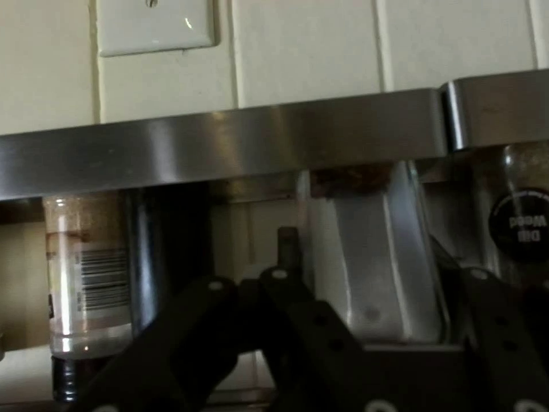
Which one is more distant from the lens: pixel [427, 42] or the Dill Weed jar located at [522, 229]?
Pixel [427, 42]

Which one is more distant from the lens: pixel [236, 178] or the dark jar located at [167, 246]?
The dark jar located at [167, 246]

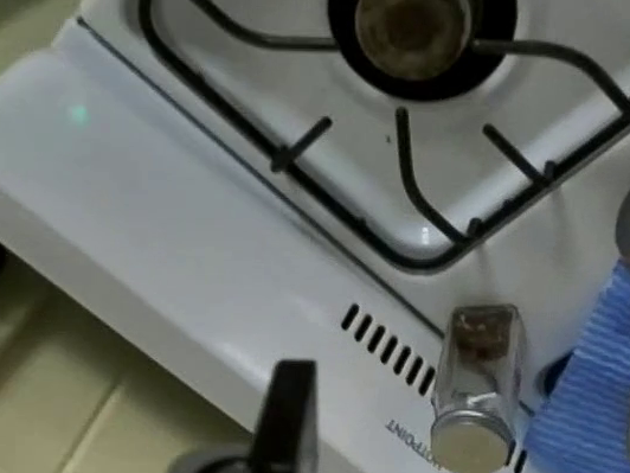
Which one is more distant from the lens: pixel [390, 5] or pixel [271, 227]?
Pixel [271, 227]

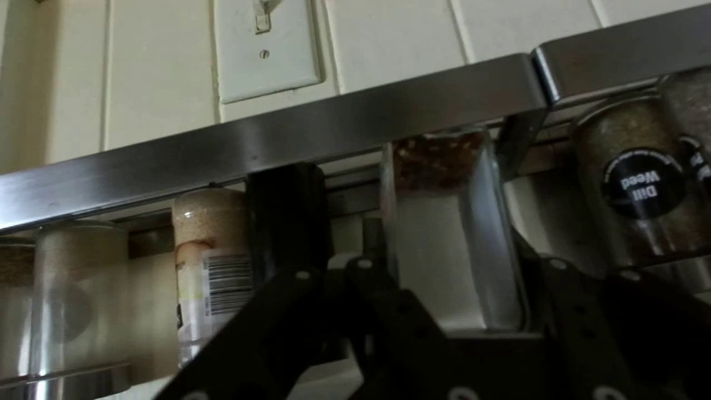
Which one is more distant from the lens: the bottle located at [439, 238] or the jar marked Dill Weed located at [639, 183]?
The jar marked Dill Weed

